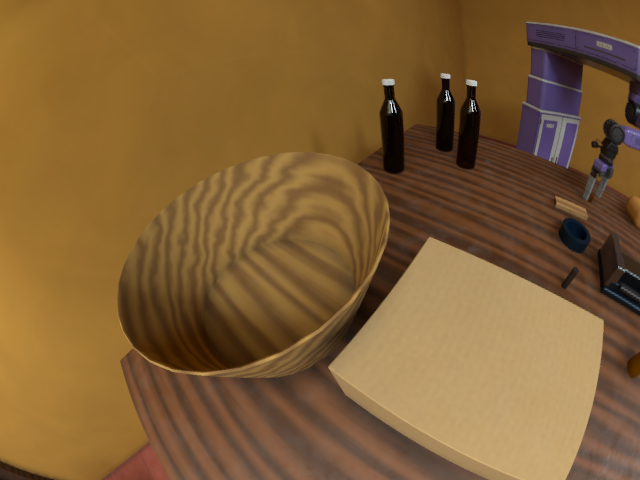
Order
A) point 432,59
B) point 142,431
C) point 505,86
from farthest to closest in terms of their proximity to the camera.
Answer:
point 505,86 > point 432,59 > point 142,431

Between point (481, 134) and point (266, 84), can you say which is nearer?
point (266, 84)

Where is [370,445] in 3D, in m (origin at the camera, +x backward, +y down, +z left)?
(-0.268, 0.313, -0.077)

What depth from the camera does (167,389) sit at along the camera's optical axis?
37.4cm

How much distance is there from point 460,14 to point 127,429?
4903mm

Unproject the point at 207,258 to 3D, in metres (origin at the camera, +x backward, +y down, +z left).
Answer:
(-0.554, 0.046, 0.279)

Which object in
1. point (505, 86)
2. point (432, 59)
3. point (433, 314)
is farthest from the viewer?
point (505, 86)

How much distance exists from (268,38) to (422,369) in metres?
1.00

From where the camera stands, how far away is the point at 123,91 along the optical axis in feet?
1.35

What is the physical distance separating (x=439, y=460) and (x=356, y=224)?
0.44 m

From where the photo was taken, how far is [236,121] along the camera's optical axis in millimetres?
721

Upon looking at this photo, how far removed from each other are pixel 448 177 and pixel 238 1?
946 mm

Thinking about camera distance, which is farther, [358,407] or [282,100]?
[282,100]

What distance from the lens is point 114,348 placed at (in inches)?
24.31

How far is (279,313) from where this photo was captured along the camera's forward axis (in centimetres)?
47.2

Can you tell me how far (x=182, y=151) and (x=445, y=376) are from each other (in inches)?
31.96

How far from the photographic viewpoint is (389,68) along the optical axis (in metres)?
1.19

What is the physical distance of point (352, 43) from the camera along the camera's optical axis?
91.3cm

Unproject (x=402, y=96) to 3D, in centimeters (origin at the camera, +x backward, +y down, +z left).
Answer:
(-140.5, -99.6, -57.3)

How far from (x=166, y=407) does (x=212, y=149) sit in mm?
739

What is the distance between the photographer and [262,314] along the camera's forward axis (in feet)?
1.57

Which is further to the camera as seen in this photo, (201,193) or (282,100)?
(282,100)

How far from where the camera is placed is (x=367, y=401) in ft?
0.71
